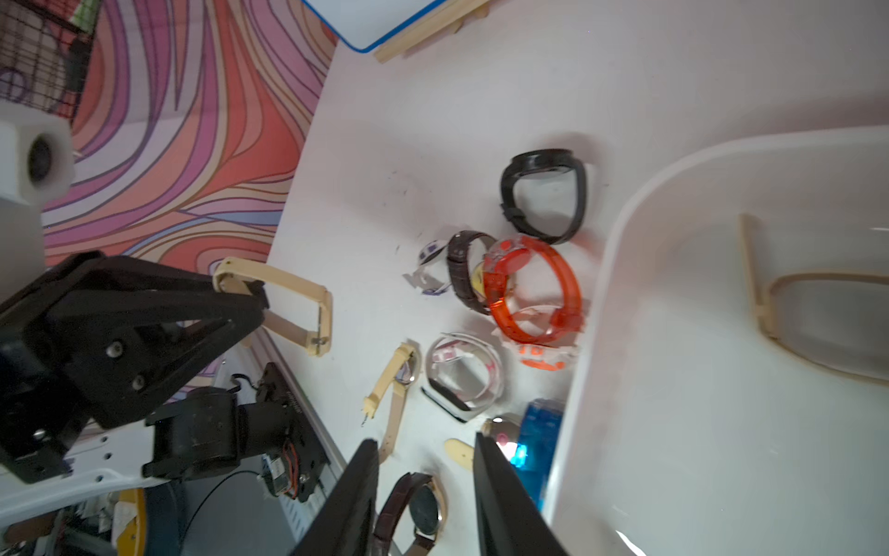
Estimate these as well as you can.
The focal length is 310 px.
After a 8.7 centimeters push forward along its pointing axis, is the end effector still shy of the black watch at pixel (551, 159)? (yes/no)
Yes.

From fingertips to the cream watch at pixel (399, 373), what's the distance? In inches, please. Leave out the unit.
9.5

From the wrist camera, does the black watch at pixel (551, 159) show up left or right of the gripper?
right

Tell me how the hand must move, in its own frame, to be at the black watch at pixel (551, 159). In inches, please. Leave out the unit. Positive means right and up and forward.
3.3, 2.3, 6.7

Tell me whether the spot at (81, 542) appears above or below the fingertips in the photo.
Below.

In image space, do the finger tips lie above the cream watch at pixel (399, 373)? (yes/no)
No.

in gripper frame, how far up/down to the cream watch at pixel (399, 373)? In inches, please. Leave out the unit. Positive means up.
-5.7

